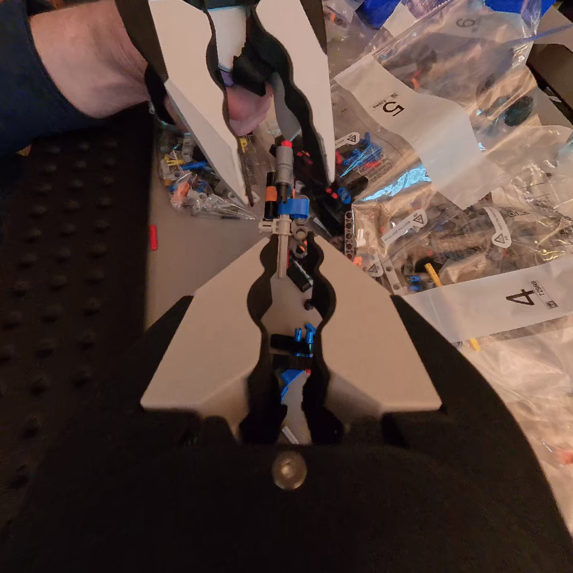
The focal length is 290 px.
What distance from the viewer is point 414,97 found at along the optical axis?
9.09 inches

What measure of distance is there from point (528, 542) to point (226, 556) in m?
0.04

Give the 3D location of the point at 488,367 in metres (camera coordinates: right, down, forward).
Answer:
(0.140, 0.056, 0.205)

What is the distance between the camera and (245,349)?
0.08 metres

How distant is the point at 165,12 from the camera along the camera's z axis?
0.417 feet

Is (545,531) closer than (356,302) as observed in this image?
Yes

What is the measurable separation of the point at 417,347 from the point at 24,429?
20.8 centimetres

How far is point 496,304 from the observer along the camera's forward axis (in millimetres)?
214

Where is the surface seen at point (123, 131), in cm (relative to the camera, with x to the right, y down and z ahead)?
(-15.1, -14.4, 26.5)

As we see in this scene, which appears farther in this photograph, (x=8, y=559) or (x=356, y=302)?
(x=356, y=302)

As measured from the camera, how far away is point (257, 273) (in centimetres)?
10.3

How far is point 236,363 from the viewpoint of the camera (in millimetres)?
73

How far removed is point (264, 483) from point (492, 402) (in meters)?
0.05

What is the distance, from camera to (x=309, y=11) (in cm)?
13.9

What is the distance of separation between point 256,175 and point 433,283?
0.18m

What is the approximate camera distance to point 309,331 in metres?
0.20

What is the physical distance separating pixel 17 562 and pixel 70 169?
27.8 centimetres

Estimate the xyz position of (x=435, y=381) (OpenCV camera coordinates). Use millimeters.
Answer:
(35, 22, 69)

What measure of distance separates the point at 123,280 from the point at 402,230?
0.679 feet

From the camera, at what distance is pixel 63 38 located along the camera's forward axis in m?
0.20
